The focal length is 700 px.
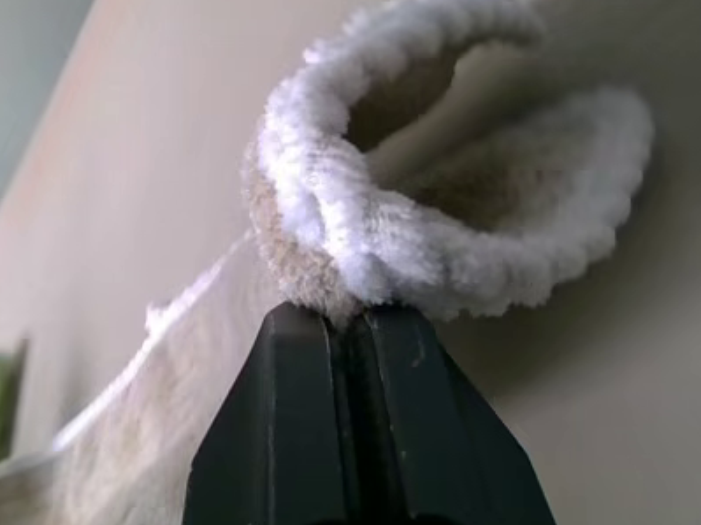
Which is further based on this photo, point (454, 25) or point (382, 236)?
point (454, 25)

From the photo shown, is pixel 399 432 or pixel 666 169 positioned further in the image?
pixel 666 169

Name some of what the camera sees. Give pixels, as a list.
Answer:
- towel (419, 211)

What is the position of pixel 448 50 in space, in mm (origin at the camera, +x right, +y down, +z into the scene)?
(16, -34, 113)

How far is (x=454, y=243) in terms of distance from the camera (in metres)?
0.083

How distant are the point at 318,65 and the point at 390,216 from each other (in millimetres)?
34

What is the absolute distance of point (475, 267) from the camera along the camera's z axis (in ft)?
0.275

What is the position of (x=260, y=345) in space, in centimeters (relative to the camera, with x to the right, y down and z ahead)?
(-1.0, 0.9, 7.3)

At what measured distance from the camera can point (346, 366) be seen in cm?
7.5

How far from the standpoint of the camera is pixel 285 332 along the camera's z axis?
0.074 m

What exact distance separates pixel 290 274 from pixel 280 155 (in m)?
0.019

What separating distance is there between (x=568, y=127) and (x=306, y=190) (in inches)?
2.41

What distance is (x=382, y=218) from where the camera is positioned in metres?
0.082

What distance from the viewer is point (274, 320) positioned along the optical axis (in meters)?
0.076

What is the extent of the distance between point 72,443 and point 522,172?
0.286 metres

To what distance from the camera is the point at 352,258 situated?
0.260ft

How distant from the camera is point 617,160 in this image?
11.8 cm
